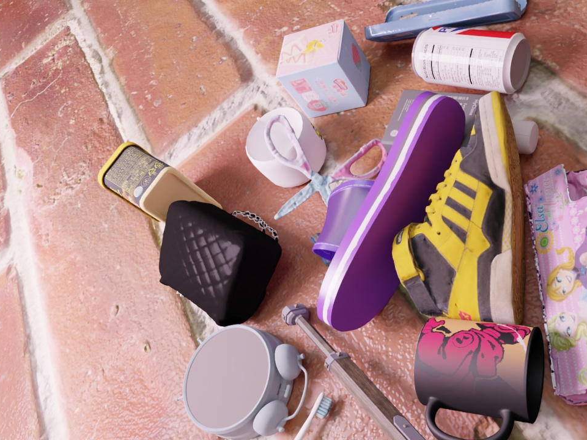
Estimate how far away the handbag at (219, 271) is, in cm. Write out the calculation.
Edges: (163, 236), (266, 291)
Actual size across the view ≈ 14.8 cm
Apparent size = √((266 - 163)² + (291 - 236)²) = 117 px
Focal length ≈ 560 px
Distance from the camera = focal length · actual size / apparent size = 560 · 14.8 / 117 = 70.8 cm
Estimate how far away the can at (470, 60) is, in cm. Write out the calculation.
Edges: (412, 51), (529, 64)
Actual size across the view ≈ 14.6 cm
Apparent size = √((529 - 412)² + (64 - 51)²) = 118 px
Distance from the camera = focal length · actual size / apparent size = 560 · 14.6 / 118 = 69.3 cm
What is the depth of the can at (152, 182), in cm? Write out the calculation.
Edges: (121, 144), (220, 207)
Actual size across the view ≈ 16.0 cm
Apparent size = √((220 - 121)² + (207 - 144)²) = 117 px
Distance from the camera = focal length · actual size / apparent size = 560 · 16.0 / 117 = 76.6 cm
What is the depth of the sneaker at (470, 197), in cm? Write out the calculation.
Edges: (484, 94), (483, 321)
Actual size across the view ≈ 23.4 cm
Apparent size = √((484 - 483)² + (321 - 94)²) = 227 px
Distance from the camera = focal length · actual size / apparent size = 560 · 23.4 / 227 = 57.7 cm
